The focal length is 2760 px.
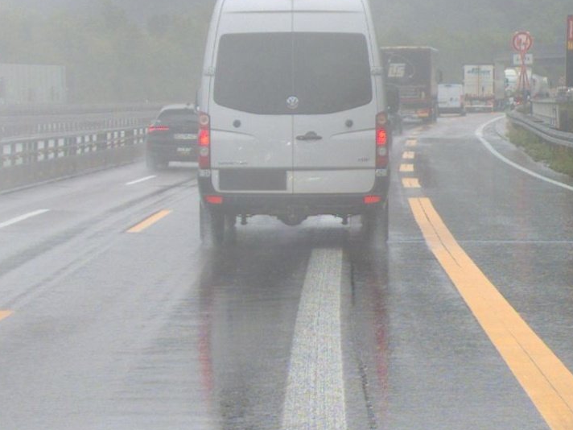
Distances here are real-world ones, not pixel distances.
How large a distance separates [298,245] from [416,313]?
1354 millimetres

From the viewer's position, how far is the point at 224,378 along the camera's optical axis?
2731 centimetres

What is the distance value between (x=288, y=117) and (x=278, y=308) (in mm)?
1879

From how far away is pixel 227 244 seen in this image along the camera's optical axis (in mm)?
27483

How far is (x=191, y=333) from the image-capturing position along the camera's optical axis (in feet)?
89.7

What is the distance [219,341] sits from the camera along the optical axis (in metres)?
27.6

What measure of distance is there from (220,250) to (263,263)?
1.52 feet

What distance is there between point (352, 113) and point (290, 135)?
663mm

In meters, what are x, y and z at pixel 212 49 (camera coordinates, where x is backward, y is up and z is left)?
(-27.30, 1.62, 0.73)

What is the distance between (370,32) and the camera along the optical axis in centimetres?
2737

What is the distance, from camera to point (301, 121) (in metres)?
27.3

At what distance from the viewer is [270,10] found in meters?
27.4

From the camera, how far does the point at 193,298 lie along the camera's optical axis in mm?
27468

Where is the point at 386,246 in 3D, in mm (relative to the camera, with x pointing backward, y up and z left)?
(-27200, -299, -988)

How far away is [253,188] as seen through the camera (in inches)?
1073

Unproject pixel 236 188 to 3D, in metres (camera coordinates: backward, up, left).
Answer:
(-27.34, 0.26, 0.50)
